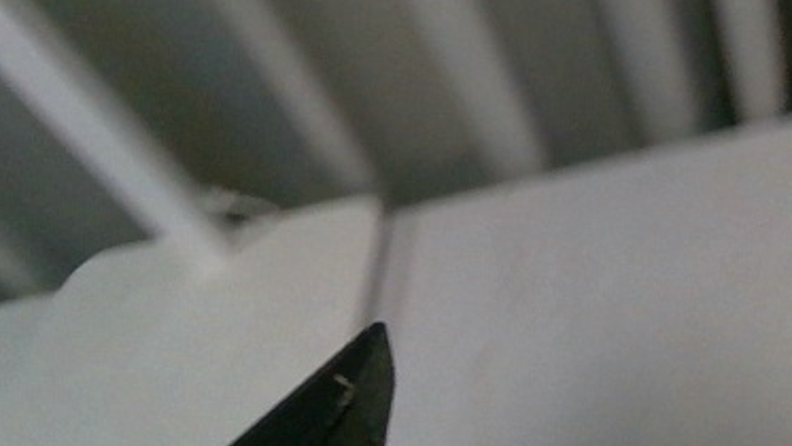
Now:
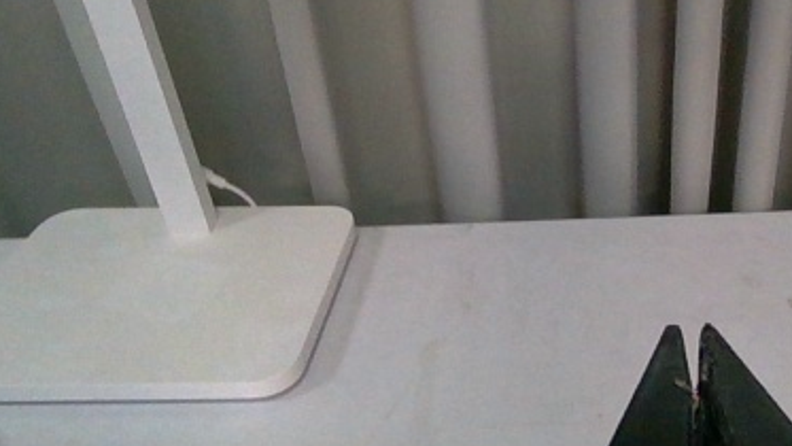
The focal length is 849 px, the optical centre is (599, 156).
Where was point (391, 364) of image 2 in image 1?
[443, 385]
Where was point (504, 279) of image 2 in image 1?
[557, 250]
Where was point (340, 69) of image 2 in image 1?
[323, 42]
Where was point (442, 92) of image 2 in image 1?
[441, 46]
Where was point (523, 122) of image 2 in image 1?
[547, 53]
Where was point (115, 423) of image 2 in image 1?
out of view
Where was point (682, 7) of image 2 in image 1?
out of view
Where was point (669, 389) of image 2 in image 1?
on the gripper
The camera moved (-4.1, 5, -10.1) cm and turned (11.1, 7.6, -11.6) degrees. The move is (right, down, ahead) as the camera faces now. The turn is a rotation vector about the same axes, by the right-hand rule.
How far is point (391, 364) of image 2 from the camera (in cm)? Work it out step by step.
Same point in image 1: (443, 385)
Lens distortion: small
With the camera's turn undone = (443, 385) rotated by (-11.1, -7.6, 11.6) degrees = (241, 532)
Disparity in y = 532 - 364 = 168 px
Pixels from centre = 532 - 156 = 376 px
Depth = (focal length * move down - pixels from centre * move ahead) / disparity = (849 * 5 - 376 * (-10.1)) / 168 = (4245 - (-3797.6)) / 168 = 8042.6 / 168 = 47.9 cm
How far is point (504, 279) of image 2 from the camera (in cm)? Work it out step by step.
Same point in image 1: (557, 250)
Lens distortion: small
With the camera's turn undone = (557, 250) rotated by (-11.1, -7.6, 11.6) degrees = (402, 402)
Disparity in y = 402 - 279 = 123 px
Pixels from centre = 402 - 156 = 246 px
Depth = (focal length * move down - pixels from centre * move ahead) / disparity = (849 * 5 - 246 * (-10.1)) / 123 = (4245 - (-2484.6)) / 123 = 6729.6 / 123 = 54.7 cm
